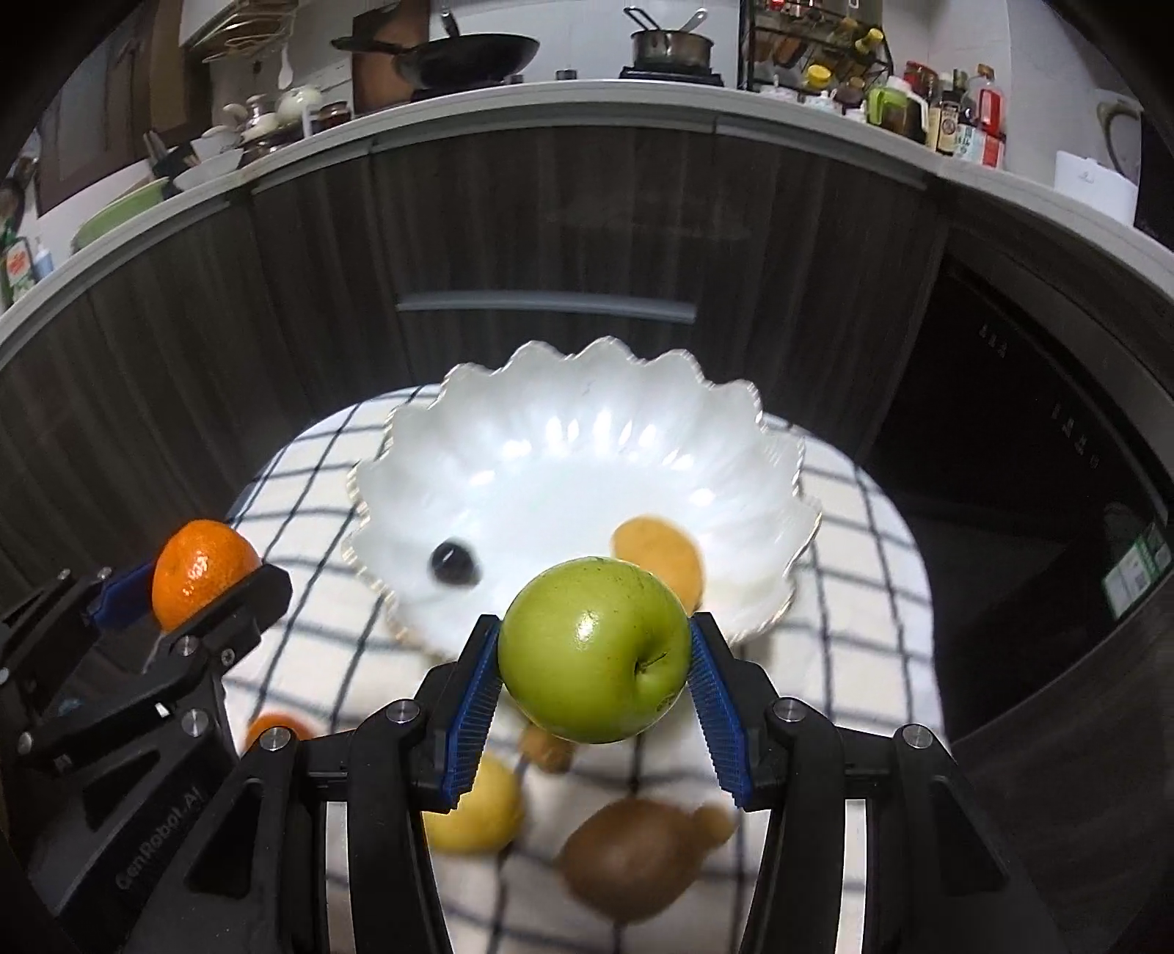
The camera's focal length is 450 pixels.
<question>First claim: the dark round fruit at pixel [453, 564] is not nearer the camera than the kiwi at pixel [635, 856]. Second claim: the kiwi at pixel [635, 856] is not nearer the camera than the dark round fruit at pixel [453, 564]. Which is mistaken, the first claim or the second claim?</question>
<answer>The second claim</answer>
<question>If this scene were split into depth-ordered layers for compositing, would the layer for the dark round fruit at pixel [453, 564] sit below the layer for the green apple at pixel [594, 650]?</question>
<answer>Yes</answer>
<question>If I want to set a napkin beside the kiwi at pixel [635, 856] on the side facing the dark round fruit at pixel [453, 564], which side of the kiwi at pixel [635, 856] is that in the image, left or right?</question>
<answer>Left</answer>
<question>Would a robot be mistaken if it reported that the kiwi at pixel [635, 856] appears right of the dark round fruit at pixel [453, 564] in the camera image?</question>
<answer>No</answer>
